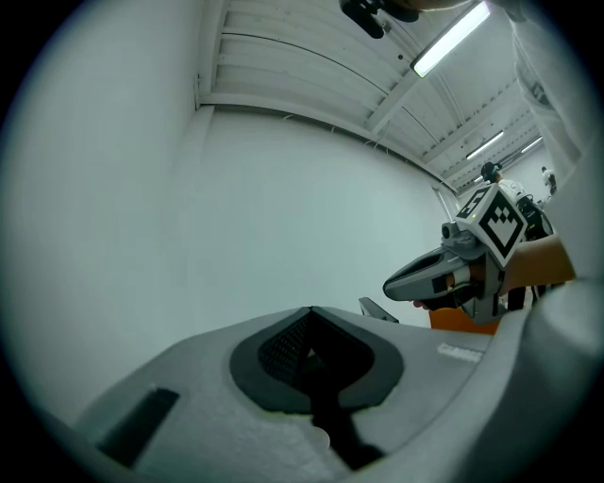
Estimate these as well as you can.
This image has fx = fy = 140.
1. closer to camera: the spot at (329, 230) or the spot at (262, 290)? Answer in a sentence.
In the comparison between the spot at (329, 230) and the spot at (262, 290), the closer to the camera is the spot at (262, 290).
2. I'd like the distance from the camera to the spot at (327, 181). Roughly is fine. Answer in a sentence.
The spot at (327, 181) sits 1015 millimeters from the camera.
3. the depth at the spot at (320, 174)? Roughly is fine. Answer in a sentence.
The spot at (320, 174) sits 1016 millimeters from the camera.
4. Estimate the camera's range to the spot at (268, 264). Roughly is fine. Answer in a sentence.
The spot at (268, 264) is at a depth of 672 millimeters.
